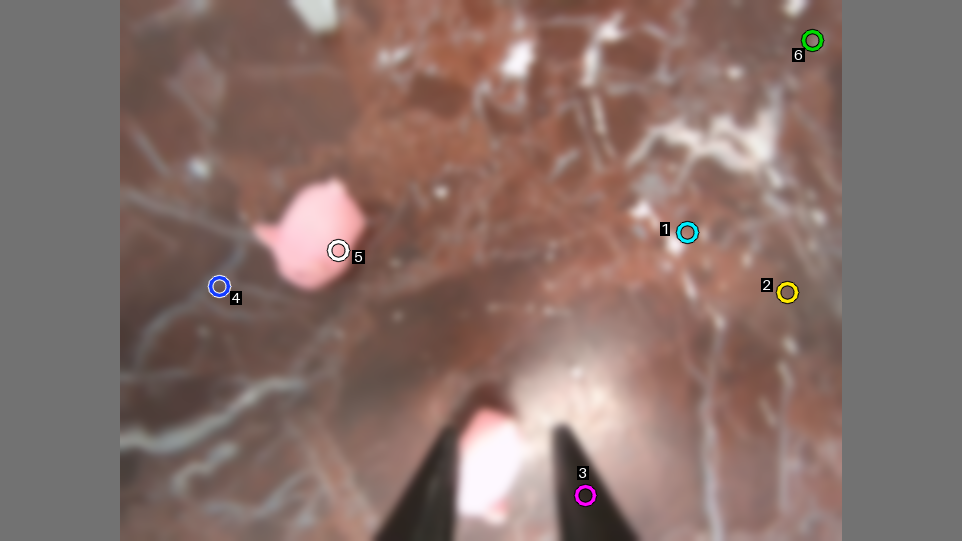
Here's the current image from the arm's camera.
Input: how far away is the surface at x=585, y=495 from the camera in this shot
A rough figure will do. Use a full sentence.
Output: The surface at x=585, y=495 lies at roughly 65 mm from the camera.
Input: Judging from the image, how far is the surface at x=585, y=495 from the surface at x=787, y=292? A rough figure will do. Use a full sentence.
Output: Going straight from the surface at x=585, y=495 to the surface at x=787, y=292 covers 174 mm.
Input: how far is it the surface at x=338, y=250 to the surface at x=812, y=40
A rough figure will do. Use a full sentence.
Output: As the crow flies, the surface at x=338, y=250 to the surface at x=812, y=40 is 273 mm.
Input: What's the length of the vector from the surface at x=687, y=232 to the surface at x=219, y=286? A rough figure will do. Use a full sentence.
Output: The 3D distance between the surface at x=687, y=232 and the surface at x=219, y=286 comes to 247 mm.
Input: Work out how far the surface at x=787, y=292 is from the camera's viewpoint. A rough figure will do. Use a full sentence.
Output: Looking through the camera, the surface at x=787, y=292 is about 155 mm away.
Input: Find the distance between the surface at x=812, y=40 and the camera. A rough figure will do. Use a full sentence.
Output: The distance between the camera and the surface at x=812, y=40 comes out to 156 mm.
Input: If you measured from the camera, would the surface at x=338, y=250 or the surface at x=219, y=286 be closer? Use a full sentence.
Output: When the surface at x=338, y=250 and the surface at x=219, y=286 are compared by distance to the camera, the closer is the surface at x=338, y=250.
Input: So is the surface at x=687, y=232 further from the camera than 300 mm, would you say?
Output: no
